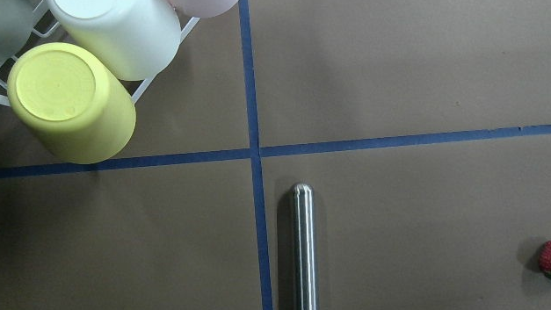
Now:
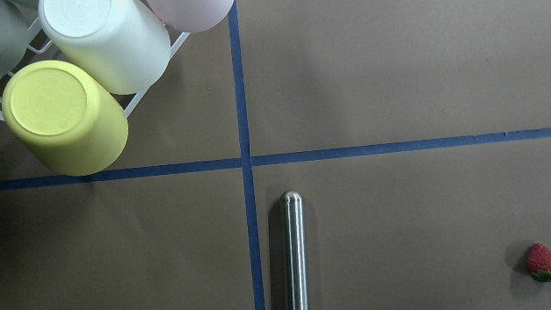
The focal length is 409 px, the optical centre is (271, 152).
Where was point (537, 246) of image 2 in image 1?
[550, 243]
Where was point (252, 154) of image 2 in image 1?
[261, 144]
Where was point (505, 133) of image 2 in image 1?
[521, 128]
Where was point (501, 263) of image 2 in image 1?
[513, 260]
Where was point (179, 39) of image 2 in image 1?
[189, 24]
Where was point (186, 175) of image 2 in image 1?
[193, 165]
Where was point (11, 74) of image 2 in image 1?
[15, 58]
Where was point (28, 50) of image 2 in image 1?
[32, 34]
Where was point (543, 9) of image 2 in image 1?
out of view
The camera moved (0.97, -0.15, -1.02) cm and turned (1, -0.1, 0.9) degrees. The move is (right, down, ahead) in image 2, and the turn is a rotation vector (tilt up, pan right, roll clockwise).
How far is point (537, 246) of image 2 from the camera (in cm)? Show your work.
In image 1: (550, 243)
Lens distortion: small
Corrected for the turn = (550, 243) rotated by (-1, 0.1, -0.9) degrees = (554, 246)
Disparity in x = 554 - 537 = 17 px
Pixels from centre = 554 - 271 = 283 px
Depth = (focal length * move right - pixels from centre * move ahead) / disparity = (409 * 0.97 - 283 * (-1.02)) / 17 = (396.73 - (-288.66)) / 17 = 685.39 / 17 = 40.3 cm
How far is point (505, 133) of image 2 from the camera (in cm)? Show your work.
In image 1: (521, 128)
Lens distortion: small
Corrected for the turn = (521, 128) rotated by (-1, 0.1, -0.9) degrees = (521, 131)
Disparity in x = 521 - 505 = 16 px
Pixels from centre = 521 - 271 = 250 px
Depth = (focal length * move right - pixels from centre * move ahead) / disparity = (409 * 0.97 - 250 * (-1.02)) / 16 = (396.73 - (-255)) / 16 = 651.73 / 16 = 40.7 cm
